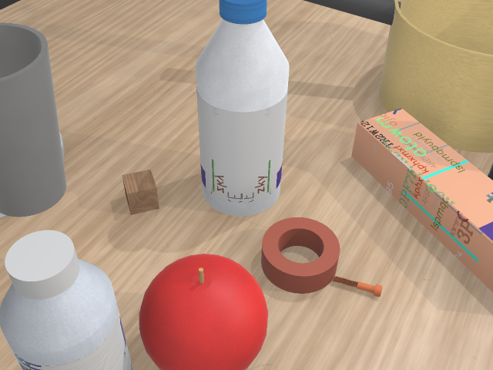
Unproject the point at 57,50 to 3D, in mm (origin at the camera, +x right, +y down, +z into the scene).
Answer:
(-210, -149, 620)

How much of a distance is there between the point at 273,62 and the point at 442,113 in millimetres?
197

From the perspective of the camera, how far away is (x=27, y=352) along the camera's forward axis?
0.845 ft

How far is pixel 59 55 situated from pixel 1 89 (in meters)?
0.36

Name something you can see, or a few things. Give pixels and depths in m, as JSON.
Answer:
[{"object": "bottle", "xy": [60, 308], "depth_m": 0.253}]

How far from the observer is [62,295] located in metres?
0.25

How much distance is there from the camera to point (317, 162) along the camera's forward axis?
1.591ft

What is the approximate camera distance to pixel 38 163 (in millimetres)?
317

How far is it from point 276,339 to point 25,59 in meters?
0.23

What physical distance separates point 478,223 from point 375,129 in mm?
118

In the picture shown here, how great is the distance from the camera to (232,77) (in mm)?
356

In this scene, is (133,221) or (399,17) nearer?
(133,221)

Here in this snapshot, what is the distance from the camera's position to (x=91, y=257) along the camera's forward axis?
1.322 feet

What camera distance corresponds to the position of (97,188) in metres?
0.46

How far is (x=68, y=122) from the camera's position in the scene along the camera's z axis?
0.52 meters

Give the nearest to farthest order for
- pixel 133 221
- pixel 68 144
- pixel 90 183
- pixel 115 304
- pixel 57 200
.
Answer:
pixel 115 304 → pixel 57 200 → pixel 133 221 → pixel 90 183 → pixel 68 144

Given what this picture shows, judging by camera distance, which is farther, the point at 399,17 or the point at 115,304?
the point at 399,17

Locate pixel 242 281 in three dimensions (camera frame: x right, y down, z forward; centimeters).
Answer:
(-0.2, 5.4, 31.1)
